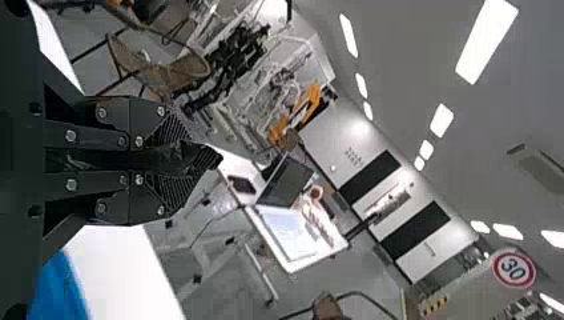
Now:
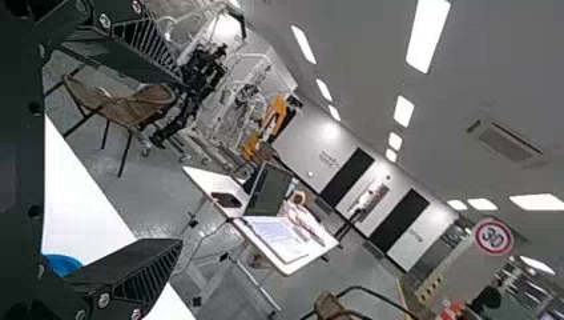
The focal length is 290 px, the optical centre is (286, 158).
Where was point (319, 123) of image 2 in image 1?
[351, 118]
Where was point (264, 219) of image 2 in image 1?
[276, 210]
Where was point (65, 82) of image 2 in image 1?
[109, 41]
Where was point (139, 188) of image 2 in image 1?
hidden
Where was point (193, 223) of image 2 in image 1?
[206, 201]
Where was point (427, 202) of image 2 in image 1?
[448, 217]
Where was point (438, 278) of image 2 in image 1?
[444, 297]
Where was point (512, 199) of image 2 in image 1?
[544, 234]
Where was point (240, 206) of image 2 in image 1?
[254, 193]
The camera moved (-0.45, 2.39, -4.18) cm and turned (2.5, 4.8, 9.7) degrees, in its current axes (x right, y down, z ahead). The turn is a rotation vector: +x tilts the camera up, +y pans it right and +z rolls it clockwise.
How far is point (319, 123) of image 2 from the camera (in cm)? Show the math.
Match in image 1: (351, 118)
Lens distortion: small
Without the rotation = (351, 118) rotated by (-2.5, -4.8, -9.7) degrees = (319, 123)
Disparity in x = 319 - 319 = 0 px, too small to triangulate
Depth by eye ≈ 851.8 cm
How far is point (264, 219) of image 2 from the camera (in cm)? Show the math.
Match in image 1: (276, 210)
Lens distortion: small
Without the rotation = (276, 210) rotated by (-2.5, -4.8, -9.7) degrees = (262, 226)
Disparity in y = 226 - 219 = 7 px, too small to triangulate
Depth by eye ≈ 126.6 cm
